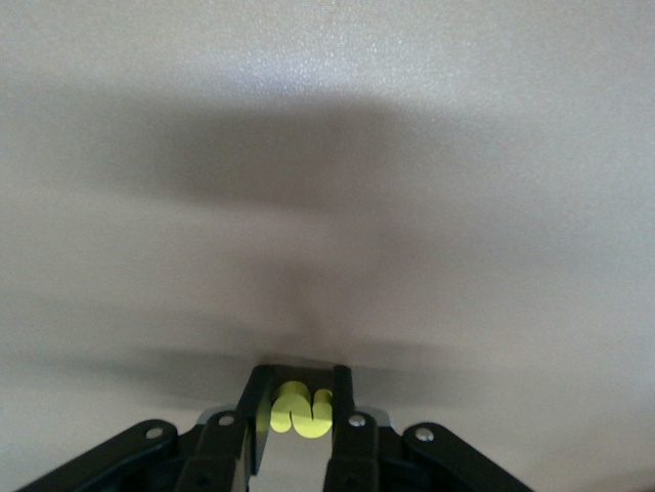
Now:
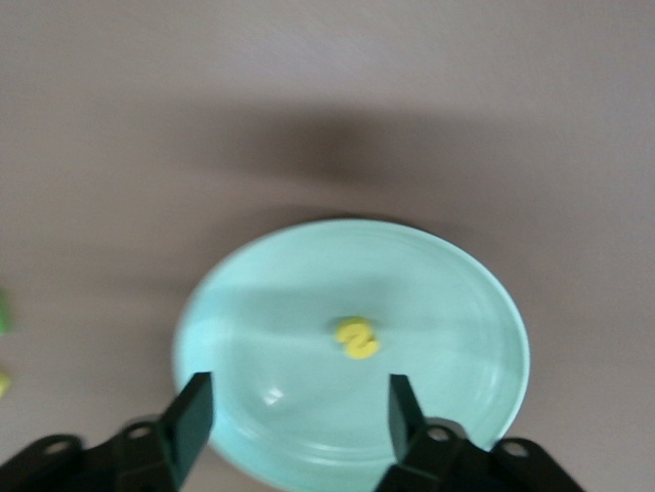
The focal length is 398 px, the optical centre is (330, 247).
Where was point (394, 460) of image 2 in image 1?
on the gripper
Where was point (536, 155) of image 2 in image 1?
out of view
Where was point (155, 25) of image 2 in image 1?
[620, 282]
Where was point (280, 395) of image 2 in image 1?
out of view
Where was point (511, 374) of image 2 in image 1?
out of view
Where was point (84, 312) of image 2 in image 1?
out of view
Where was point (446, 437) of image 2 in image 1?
on the gripper
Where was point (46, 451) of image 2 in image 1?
on the gripper
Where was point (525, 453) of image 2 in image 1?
on the gripper
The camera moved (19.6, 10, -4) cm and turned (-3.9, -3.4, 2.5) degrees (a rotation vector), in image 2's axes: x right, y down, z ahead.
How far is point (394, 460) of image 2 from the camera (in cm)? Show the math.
Same point in image 1: it moves with the camera, so can't triangulate
Depth ≈ 26.9 cm
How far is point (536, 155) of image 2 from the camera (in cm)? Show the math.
Same point in image 1: out of view, so can't triangulate
Depth ≈ 19.5 cm
